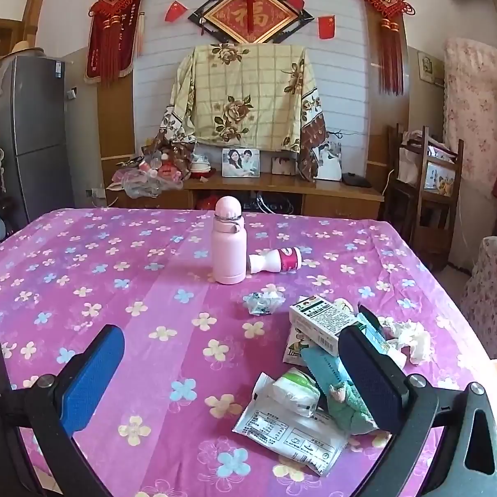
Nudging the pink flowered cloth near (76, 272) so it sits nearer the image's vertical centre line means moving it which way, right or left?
right

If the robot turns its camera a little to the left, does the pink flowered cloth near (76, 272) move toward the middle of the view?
yes

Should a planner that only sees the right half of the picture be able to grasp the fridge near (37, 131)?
no

